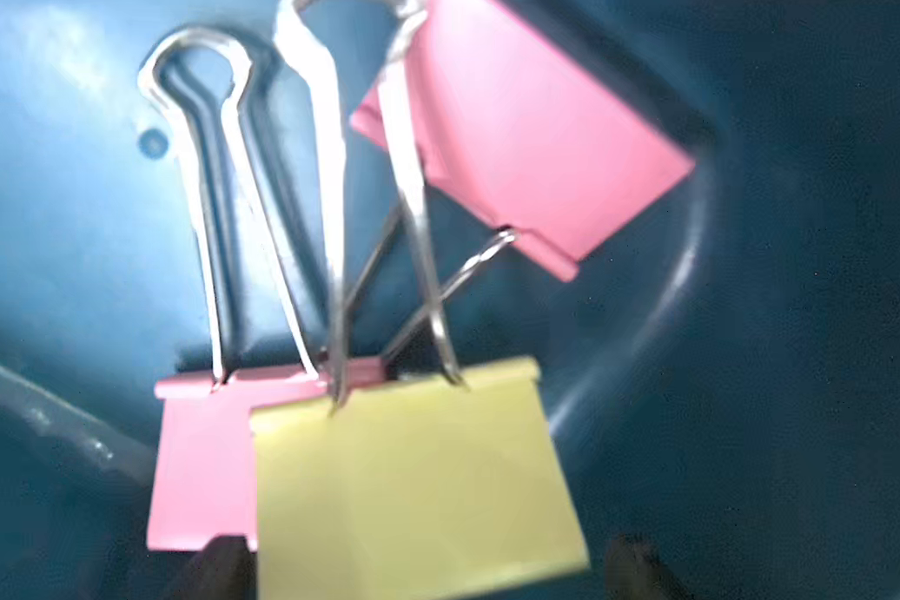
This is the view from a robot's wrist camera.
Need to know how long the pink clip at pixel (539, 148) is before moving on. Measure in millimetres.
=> Best guess, 53 mm.
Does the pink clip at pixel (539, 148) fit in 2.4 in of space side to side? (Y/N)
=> Y.
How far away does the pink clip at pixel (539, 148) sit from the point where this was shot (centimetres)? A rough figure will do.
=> It's about 11 cm away.
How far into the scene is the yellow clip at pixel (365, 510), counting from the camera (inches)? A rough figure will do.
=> It's roughly 4 in from the lens.
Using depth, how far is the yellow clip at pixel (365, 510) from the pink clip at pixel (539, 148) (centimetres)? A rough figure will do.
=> About 7 cm.
